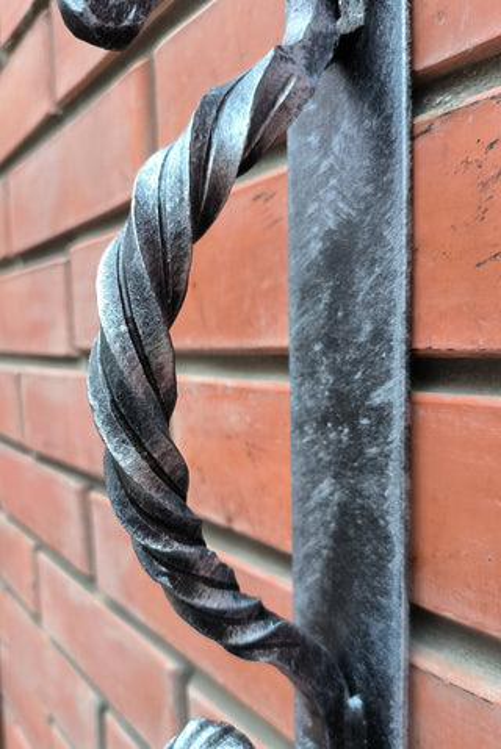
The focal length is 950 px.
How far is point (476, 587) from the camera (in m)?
0.38
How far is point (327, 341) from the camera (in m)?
0.41
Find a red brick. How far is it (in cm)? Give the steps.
Position in the image: (177, 632)
Endpoints: (93, 526), (290, 701)
Span in pixels = sqrt((290 - 93)**2 + (701 - 526)**2) = 264 px
Actual span ~ 15.5 cm
Depth = focal length * actual span / span in pixels = 950 * 15.5 / 264 = 55.8 cm
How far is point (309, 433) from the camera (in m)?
0.42
